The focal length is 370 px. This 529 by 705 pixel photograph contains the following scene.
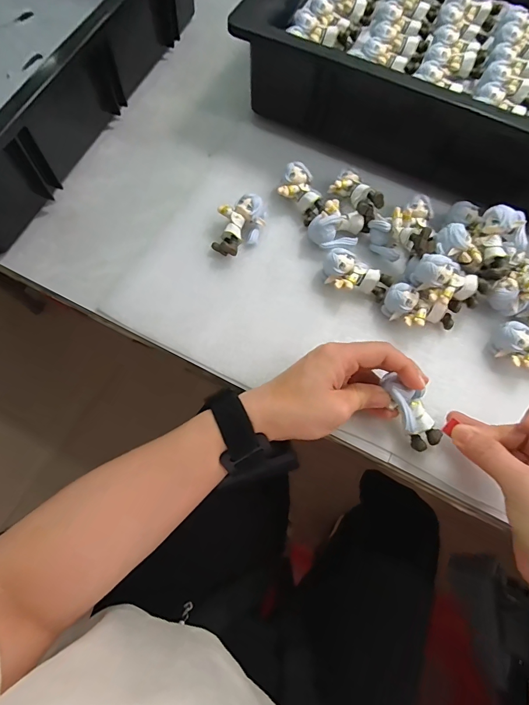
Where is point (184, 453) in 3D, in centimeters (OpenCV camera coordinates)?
(-5.5, 6.9, 25.4)

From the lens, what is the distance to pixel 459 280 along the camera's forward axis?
1.015 ft

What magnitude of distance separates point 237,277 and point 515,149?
30.3 cm

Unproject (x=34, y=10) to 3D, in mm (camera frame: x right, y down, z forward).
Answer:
(-283, -420, 458)

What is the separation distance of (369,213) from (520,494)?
0.26 meters

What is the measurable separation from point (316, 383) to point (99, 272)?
0.23m

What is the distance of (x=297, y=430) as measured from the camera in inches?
10.12

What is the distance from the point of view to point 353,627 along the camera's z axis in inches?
16.81

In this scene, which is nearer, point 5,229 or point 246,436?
point 246,436

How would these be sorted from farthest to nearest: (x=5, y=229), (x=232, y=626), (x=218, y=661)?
(x=232, y=626) → (x=5, y=229) → (x=218, y=661)

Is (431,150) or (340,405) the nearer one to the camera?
(340,405)

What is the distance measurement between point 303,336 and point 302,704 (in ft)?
1.07

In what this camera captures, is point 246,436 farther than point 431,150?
No

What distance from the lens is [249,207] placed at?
346 mm

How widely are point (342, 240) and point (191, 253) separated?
144 millimetres

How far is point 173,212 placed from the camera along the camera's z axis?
375mm

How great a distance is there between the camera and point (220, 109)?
0.43m

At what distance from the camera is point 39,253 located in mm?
354

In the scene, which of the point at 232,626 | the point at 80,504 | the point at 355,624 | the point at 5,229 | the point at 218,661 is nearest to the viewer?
the point at 80,504

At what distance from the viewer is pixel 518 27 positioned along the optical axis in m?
0.42

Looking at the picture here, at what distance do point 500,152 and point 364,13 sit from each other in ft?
0.80

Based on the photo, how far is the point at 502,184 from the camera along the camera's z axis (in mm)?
388

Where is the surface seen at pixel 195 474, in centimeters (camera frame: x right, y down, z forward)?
(-4.7, 8.2, 25.1)
